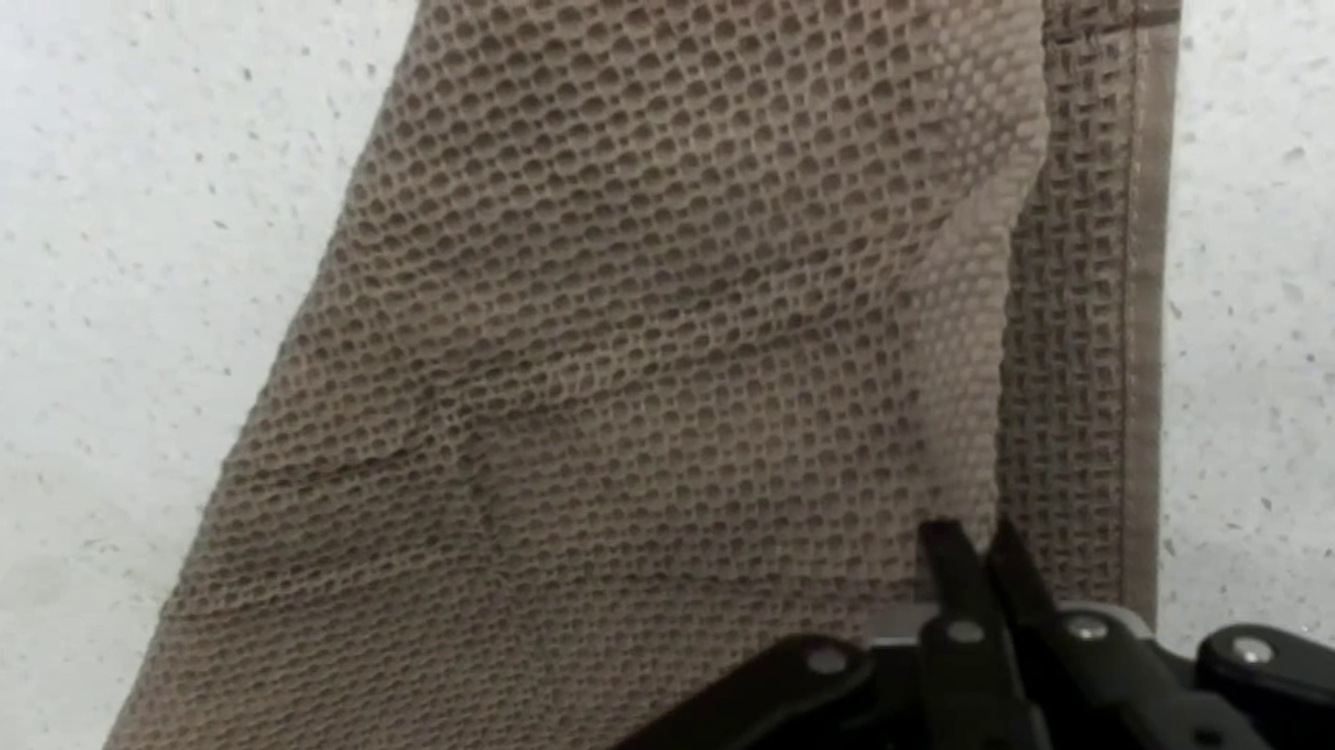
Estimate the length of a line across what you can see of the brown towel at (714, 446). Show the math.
Actual size ~ 19.1 cm
Edges: (236, 446), (1154, 446)
Size in pixels = 1154 - 236 = 918 px
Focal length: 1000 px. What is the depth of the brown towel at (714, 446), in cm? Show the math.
Distance = focal length * actual size / size in pixels = 1000 * 19.1 / 918 = 20.8 cm
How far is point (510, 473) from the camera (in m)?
0.215
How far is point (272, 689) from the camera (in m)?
0.227
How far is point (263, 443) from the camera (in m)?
0.209
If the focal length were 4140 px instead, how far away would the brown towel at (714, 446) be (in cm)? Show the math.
Distance = focal length * actual size / size in pixels = 4140 * 19.1 / 918 = 86.1 cm
